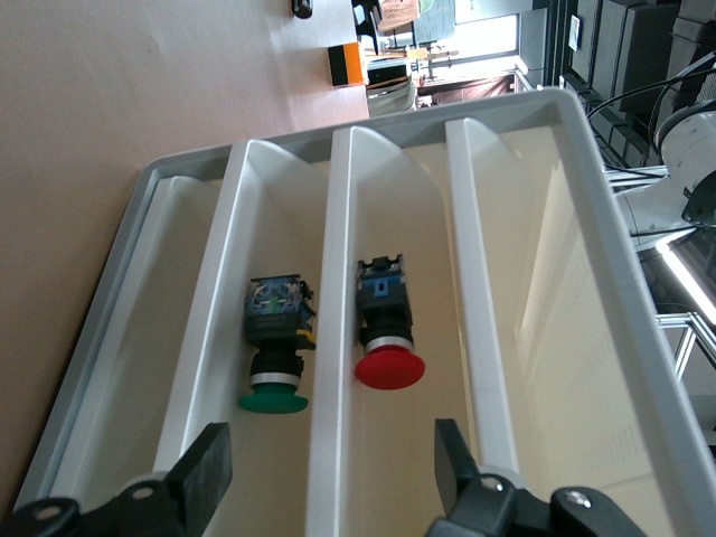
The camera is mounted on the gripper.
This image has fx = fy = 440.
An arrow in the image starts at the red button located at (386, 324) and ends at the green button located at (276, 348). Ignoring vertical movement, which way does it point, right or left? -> left
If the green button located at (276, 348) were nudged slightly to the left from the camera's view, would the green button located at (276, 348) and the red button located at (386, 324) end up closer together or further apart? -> further apart
